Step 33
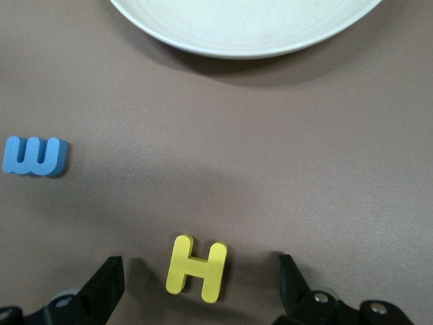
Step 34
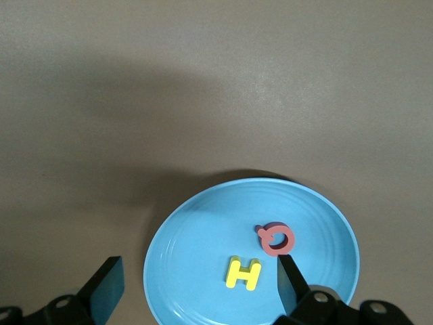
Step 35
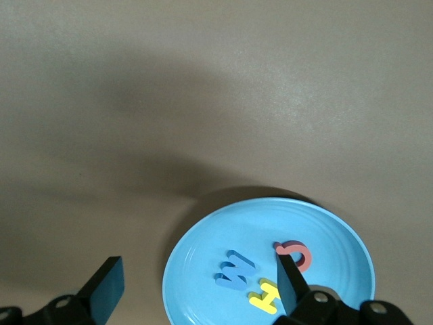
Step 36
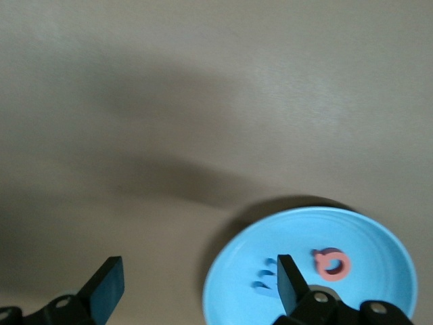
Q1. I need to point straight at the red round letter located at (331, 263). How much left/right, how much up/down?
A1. 0.124 m right, then 0.049 m down

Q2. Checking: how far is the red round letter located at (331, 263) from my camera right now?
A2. 0.256 m

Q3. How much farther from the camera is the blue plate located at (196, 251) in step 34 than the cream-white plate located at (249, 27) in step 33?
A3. 0.081 m

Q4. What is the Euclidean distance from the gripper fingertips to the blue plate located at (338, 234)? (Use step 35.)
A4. 0.144 m

